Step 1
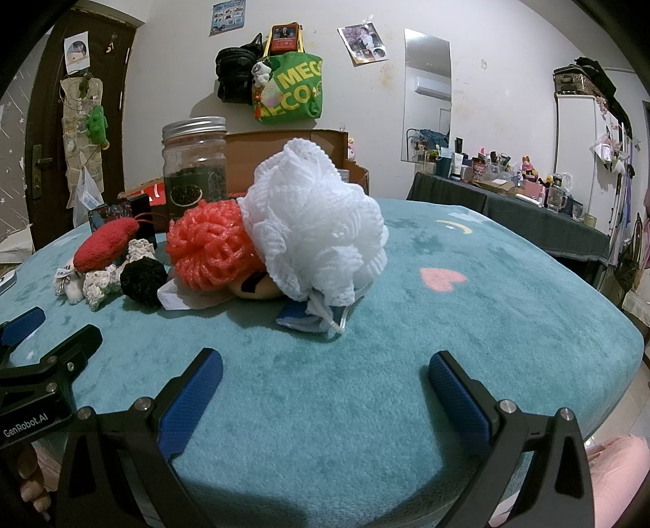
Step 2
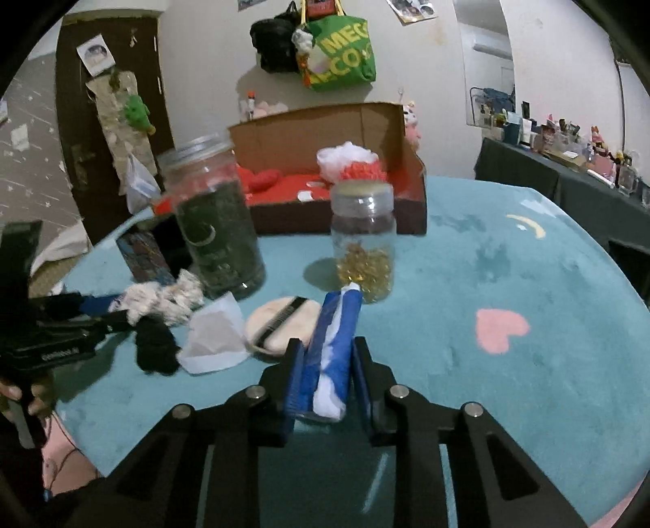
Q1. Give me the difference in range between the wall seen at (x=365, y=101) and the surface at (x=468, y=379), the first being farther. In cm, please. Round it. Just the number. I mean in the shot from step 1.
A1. 98

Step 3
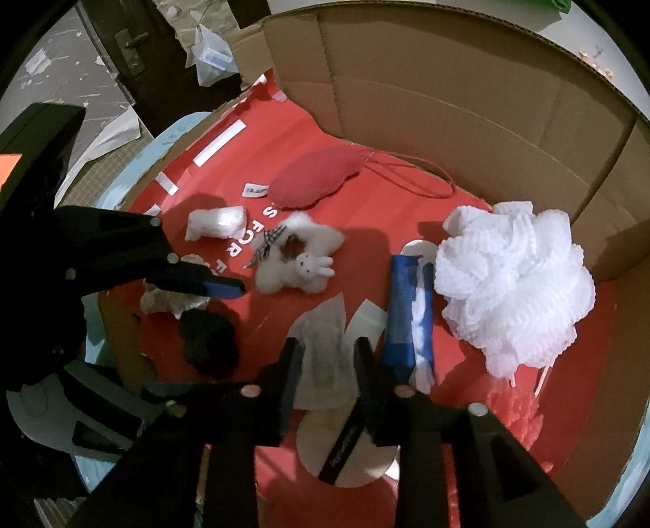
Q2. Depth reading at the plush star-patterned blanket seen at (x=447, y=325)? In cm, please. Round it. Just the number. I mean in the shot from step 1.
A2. 14

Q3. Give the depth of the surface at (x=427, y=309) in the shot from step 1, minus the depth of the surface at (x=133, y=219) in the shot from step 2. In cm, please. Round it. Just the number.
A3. -34

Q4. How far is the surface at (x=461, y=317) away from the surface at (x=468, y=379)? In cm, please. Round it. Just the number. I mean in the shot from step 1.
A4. 8

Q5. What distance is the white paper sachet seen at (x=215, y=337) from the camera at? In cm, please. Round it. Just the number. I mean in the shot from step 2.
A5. 15

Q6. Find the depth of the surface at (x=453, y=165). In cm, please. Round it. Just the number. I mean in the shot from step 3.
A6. 16

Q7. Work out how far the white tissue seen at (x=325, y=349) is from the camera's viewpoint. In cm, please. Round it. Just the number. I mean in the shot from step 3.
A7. 13

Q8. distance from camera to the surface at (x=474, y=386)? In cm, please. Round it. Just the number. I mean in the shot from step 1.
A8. 7

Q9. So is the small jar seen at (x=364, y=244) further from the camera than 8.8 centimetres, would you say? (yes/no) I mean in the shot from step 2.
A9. yes

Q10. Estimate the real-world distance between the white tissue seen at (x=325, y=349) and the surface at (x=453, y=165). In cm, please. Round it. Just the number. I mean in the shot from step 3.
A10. 16

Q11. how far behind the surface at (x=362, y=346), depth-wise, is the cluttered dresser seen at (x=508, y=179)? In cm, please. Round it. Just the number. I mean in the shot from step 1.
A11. 82

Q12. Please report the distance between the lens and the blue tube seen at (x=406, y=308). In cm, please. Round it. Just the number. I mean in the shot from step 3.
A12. 13

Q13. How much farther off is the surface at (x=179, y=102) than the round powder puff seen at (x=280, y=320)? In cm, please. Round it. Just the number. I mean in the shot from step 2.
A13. 91

